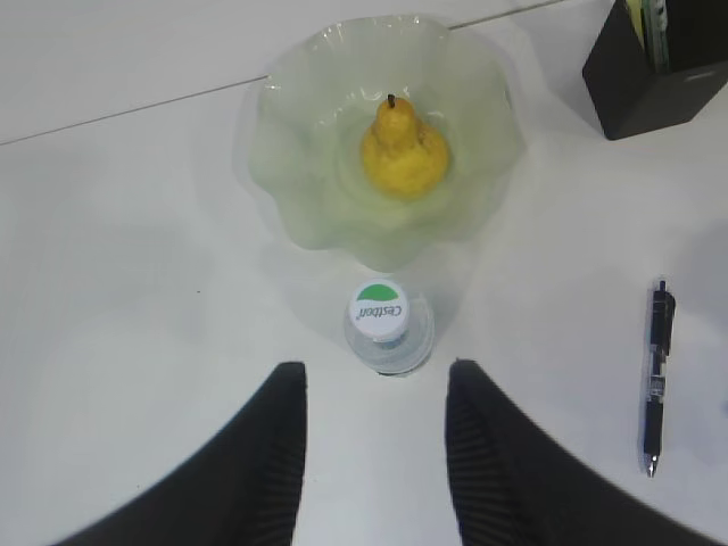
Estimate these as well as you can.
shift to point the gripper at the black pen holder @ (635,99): 0.20 metres to the right, 0.03 metres up
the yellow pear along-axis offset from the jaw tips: 0.33 metres
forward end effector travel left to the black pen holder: 0.34 metres
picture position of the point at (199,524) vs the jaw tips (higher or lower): lower
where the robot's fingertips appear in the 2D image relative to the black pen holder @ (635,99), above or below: below
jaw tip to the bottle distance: 0.17 metres
